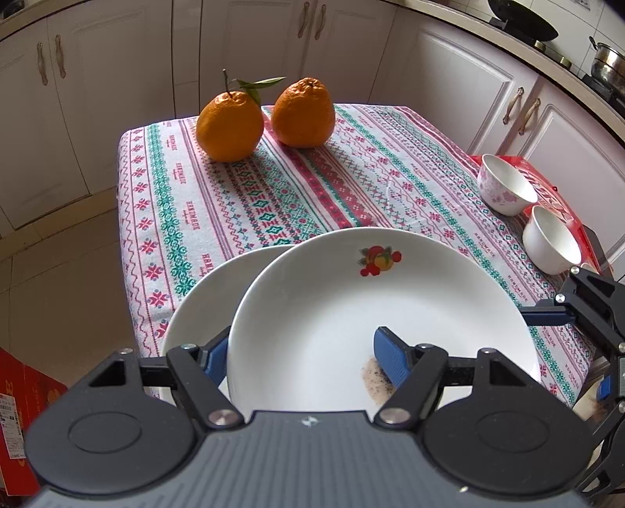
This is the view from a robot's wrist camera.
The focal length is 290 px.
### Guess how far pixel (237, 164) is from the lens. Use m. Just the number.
0.320

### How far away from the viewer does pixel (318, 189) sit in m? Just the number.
0.317

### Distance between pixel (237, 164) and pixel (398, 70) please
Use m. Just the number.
1.032

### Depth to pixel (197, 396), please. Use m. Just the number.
0.067

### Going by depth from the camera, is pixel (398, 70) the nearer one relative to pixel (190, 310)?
Nope

